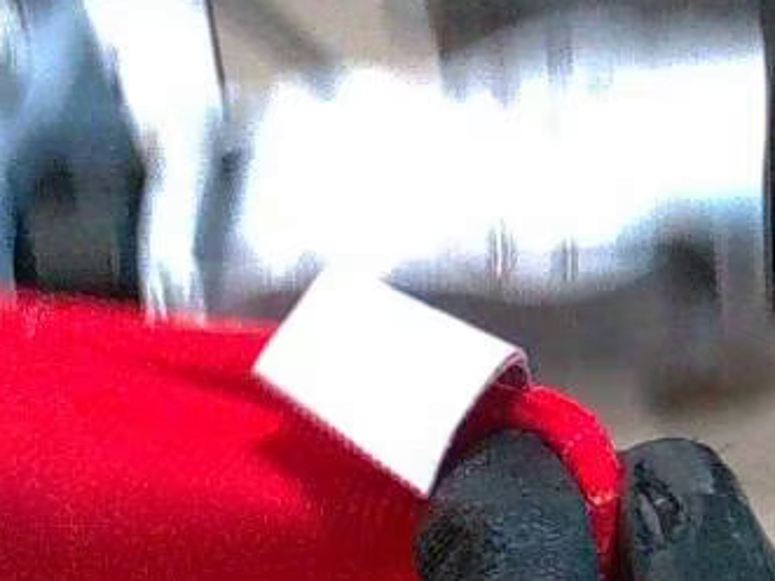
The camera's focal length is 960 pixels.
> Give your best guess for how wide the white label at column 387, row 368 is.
1.5 cm
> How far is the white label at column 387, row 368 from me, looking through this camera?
9.3 cm
